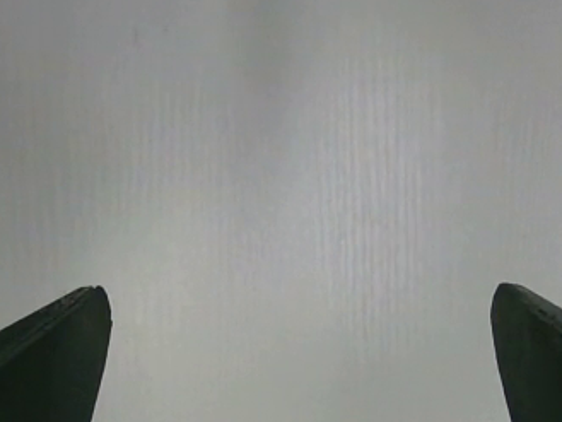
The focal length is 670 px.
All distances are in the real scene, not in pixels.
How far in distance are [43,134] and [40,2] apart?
0.05 m

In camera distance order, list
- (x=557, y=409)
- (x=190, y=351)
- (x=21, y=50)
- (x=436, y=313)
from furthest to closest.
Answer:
1. (x=436, y=313)
2. (x=190, y=351)
3. (x=21, y=50)
4. (x=557, y=409)

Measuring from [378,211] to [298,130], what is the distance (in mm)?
55

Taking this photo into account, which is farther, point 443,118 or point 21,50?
point 443,118

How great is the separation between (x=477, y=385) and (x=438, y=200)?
107mm

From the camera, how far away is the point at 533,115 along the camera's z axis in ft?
1.06

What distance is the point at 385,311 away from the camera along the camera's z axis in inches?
12.98

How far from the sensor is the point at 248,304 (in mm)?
312

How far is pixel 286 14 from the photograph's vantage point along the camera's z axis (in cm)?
28.6

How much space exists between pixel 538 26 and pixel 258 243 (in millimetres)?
168

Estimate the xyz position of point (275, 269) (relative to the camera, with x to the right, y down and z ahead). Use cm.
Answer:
(-0.2, 2.7, 31.1)

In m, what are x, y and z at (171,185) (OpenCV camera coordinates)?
(-0.047, -0.011, 0.291)

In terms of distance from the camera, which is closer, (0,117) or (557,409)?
(557,409)

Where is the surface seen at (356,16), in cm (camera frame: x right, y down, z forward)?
(3.3, -8.6, 29.4)

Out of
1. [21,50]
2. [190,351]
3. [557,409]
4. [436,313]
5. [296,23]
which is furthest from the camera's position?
[436,313]

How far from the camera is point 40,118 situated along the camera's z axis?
27.3 centimetres

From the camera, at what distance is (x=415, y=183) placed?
318 mm

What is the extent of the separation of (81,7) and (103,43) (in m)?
0.02

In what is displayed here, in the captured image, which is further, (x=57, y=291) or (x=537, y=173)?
(x=537, y=173)

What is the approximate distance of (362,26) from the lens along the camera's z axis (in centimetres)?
29.5

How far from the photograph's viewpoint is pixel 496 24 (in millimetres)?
310

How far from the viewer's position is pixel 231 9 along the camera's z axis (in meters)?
0.28

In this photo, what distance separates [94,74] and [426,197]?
161mm
